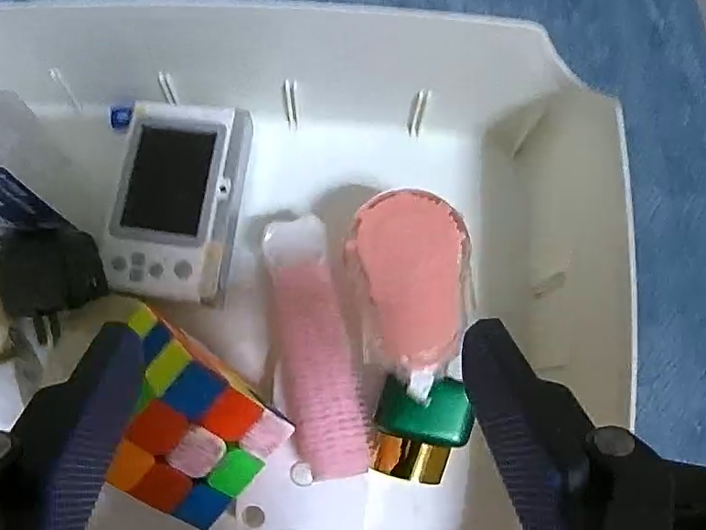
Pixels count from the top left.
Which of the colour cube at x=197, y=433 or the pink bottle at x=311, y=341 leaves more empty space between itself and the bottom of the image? the pink bottle
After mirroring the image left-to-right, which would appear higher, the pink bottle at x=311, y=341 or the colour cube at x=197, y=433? the pink bottle
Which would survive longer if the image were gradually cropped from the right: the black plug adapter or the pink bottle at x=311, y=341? the black plug adapter
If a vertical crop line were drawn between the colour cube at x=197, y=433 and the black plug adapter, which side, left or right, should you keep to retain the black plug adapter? left
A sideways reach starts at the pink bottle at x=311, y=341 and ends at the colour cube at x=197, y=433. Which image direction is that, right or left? left
